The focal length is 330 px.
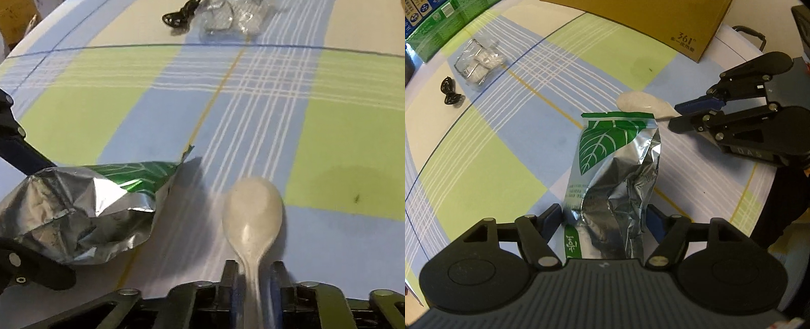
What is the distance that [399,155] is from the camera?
194mm

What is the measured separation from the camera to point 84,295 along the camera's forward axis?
185mm

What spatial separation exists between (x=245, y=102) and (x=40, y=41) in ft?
1.298

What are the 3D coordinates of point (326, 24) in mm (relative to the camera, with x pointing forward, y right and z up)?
(311, 122, 147)

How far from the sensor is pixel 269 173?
0.688 ft

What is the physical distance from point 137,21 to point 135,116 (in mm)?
200

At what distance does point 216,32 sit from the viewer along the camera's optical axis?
13.33 inches

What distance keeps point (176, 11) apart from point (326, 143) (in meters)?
0.289

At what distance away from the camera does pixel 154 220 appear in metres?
0.144

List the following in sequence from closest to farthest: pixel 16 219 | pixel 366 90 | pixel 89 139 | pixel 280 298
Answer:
pixel 280 298 < pixel 16 219 < pixel 366 90 < pixel 89 139

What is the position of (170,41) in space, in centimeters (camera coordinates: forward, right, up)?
(35.3, -3.7, 13.4)

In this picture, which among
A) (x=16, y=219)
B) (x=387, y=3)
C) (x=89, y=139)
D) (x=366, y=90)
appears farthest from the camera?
(x=387, y=3)

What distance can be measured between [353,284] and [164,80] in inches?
9.21

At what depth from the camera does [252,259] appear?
0.141m

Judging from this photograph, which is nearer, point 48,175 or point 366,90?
point 48,175

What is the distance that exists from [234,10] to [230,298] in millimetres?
316

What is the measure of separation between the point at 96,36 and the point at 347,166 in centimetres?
36.3

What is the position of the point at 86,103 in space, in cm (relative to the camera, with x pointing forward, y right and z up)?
(31.5, -11.4, 6.0)

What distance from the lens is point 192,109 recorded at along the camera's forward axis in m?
0.268

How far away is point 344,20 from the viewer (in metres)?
0.312

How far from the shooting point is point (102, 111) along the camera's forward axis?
29.9cm

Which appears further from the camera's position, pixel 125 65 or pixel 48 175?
pixel 125 65

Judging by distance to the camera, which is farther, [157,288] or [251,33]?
[251,33]
